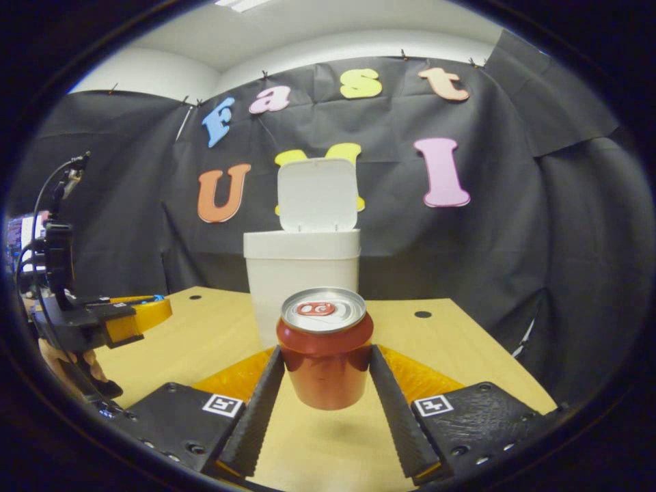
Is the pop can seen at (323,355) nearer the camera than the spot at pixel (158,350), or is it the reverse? Going with the pop can seen at (323,355).
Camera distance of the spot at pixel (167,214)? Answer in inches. That's 38.0 inches.
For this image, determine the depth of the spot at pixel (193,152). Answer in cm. Depth: 95.7 centimetres.
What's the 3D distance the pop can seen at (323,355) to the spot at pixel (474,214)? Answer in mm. About 769 millimetres, straight-line.
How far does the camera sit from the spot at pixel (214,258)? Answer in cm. The camera is 92.3 centimetres from the spot at pixel (214,258).
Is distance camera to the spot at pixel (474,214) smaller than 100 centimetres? yes
